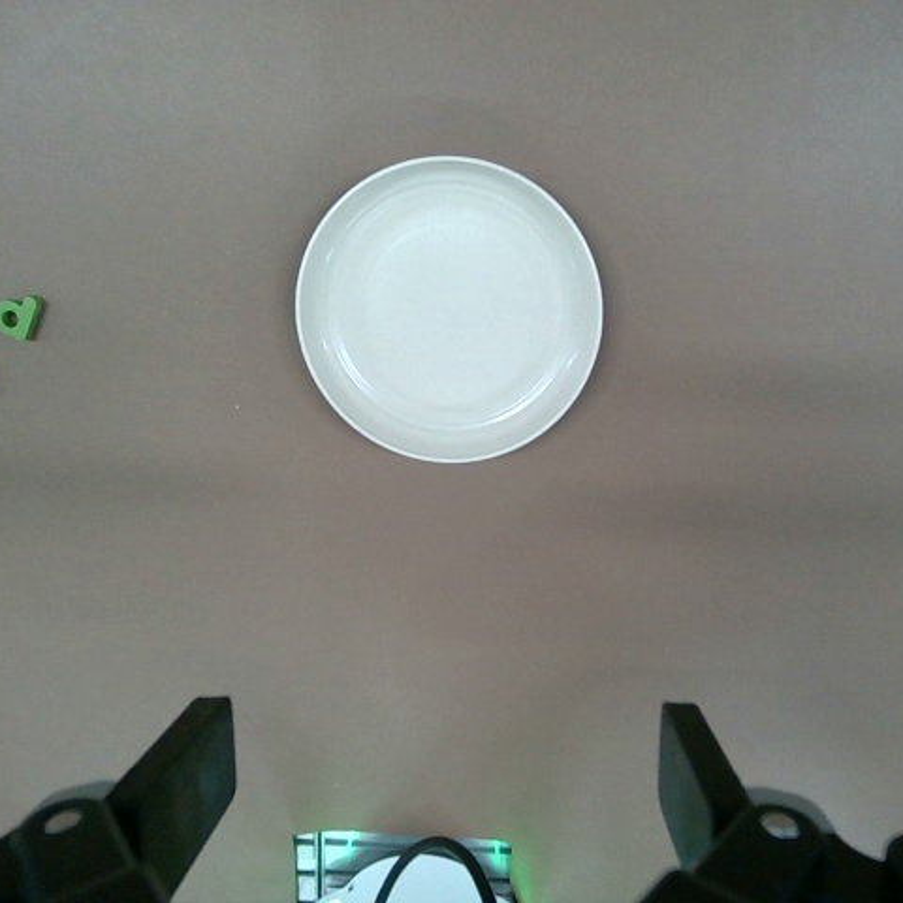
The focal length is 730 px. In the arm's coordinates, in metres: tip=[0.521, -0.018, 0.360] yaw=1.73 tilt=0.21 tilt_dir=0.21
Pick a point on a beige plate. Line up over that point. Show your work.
Beige plate: at (452, 307)
Going straight down, the gripper lands at: (474, 376)
Gap right in the image ≈ -0.013 m
Gap up in the image ≈ 0.047 m
Image right, in the arm's axes = (cos(yaw), sin(yaw)) = (cos(1.73), sin(1.73)) = (-0.159, 0.987)
Image up, in the arm's axes = (-sin(yaw), cos(yaw)) = (-0.987, -0.159)
Move = gap right · image right + gap up · image up = -0.013 · (-0.159, 0.987) + 0.047 · (-0.987, -0.159) = (-0.044, -0.020) m
Goal = tip + move = (0.521, -0.018) + (-0.044, -0.020) = (0.477, -0.038) m
Distance to move = √((-0.044)² + (-0.020)²) = 0.048 m
Lined up to begin with (within 0.02 m)? 0.048 ≥ 0.02, so no
